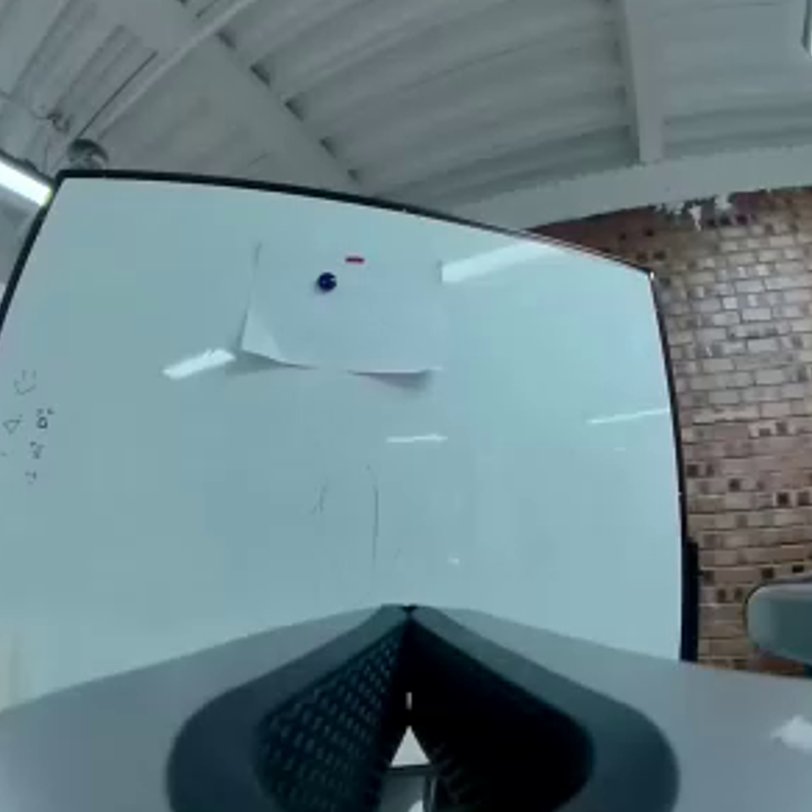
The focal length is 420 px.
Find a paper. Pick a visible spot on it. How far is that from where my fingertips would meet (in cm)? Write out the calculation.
Where the fingertips would meet: pixel (430, 591), depth ≈ 11.0 cm
Paper: pixel (351, 312), depth ≈ 61.0 cm
Ahead = object depth - fingertip depth = 61.0 - 11.0 = 50.0 cm
Right of the fingertips ≈ -8.2 cm
Down from the fingertips ≈ -18.1 cm
Distance = sqrt(ahead^2 + right^2 + down^2) = sqrt(50.0^2 + (-8.2)^2 + (-18.1)^2) = 53.8 cm
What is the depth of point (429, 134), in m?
1.808
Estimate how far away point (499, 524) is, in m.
0.580
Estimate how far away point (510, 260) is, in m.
0.703
